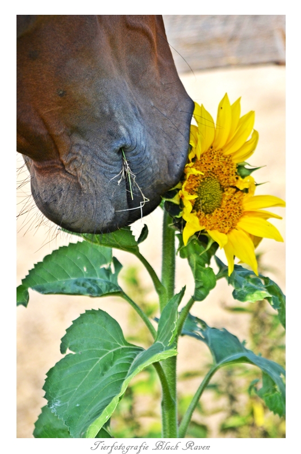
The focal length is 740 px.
**Length of the sunflower (longest side)? Roughly is fine.**
I make the sunflower about 190 mm.

